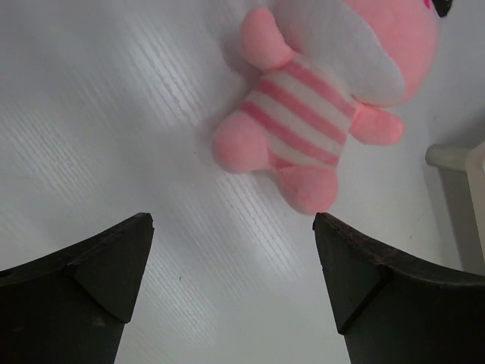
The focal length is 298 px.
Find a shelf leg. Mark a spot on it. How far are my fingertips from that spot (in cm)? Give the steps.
Where the fingertips would meet: pixel (232, 218), depth ≈ 14.9 cm
Shelf leg: pixel (452, 155), depth ≈ 29.4 cm
Forward = object depth - fingertip depth = 29.4 - 14.9 = 14.5 cm
Right of the fingertips ≈ 21.3 cm
Down from the fingertips ≈ -4.7 cm
Total distance = √(forward² + right² + down²) = √(14.5² + 21.3² + (-4.7)²) = 26.2 cm
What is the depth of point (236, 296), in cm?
27.9
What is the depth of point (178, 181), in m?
0.234
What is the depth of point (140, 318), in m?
0.252
